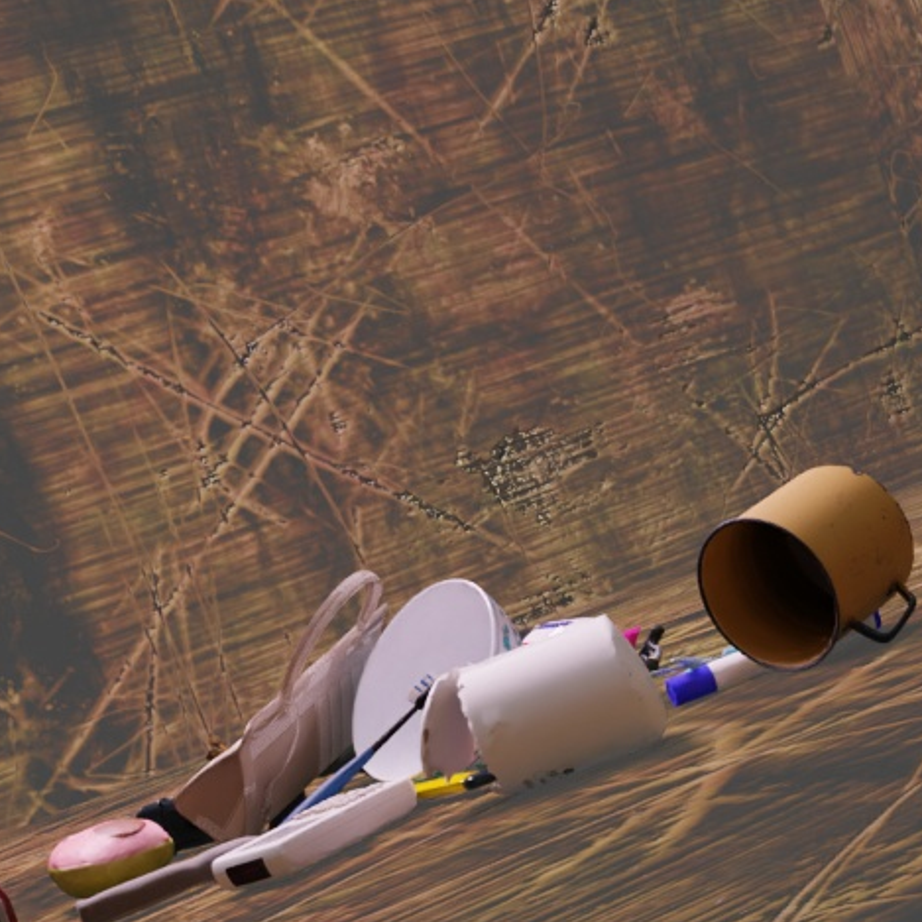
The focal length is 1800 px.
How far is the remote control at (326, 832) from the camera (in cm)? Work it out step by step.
Opposite edges: (217, 880), (413, 783)
Real span across the line of sight ≈ 13.0 cm
Apparent span = sqrt((413 - 217)^2 + (880 - 783)^2) = 219 px
Depth = focal length * real span / apparent span = 1800 * 13.0 / 219 = 106.8 cm
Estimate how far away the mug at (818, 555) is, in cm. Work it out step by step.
Opposite edges: (697, 566), (913, 566)
Real span across the line of sight ≈ 13.1 cm
Apparent span = 913 - 697 = 216 px
Depth = focal length * real span / apparent span = 1800 * 13.1 / 216 = 109.2 cm
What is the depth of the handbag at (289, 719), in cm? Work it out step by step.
Opposite edges: (380, 580), (188, 820)
Real span across the line of sight ≈ 21.2 cm
Apparent span = sqrt((380 - 188)^2 + (820 - 580)^2) = 307 px
Depth = focal length * real span / apparent span = 1800 * 21.2 / 307 = 124.3 cm
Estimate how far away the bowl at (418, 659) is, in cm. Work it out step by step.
Opposite edges: (497, 600), (367, 772)
Real span across the line of sight ≈ 14.4 cm
Apparent span = sqrt((497 - 367)^2 + (772 - 600)^2) = 216 px
Depth = focal length * real span / apparent span = 1800 * 14.4 / 216 = 120.0 cm
